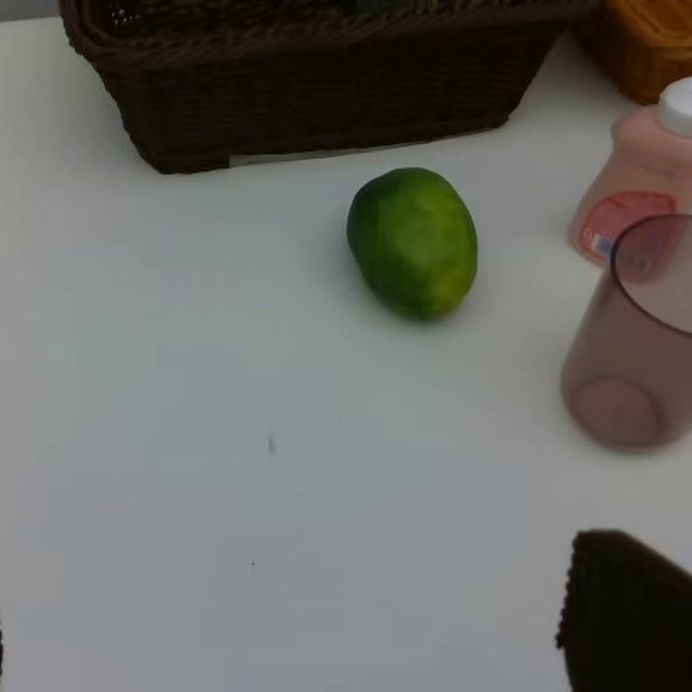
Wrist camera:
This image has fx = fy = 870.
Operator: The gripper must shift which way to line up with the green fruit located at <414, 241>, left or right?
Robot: That's right.
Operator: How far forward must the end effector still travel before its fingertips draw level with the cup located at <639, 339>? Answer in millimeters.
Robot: The cup located at <639, 339>: 234 mm.
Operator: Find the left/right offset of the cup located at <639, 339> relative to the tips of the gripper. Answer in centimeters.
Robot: 15.7 cm to the right to line up with the cup located at <639, 339>.
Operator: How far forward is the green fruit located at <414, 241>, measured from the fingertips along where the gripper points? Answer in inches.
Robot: The green fruit located at <414, 241>: 12.7 in.
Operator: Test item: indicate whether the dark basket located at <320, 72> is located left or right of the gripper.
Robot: Right for the dark basket located at <320, 72>.
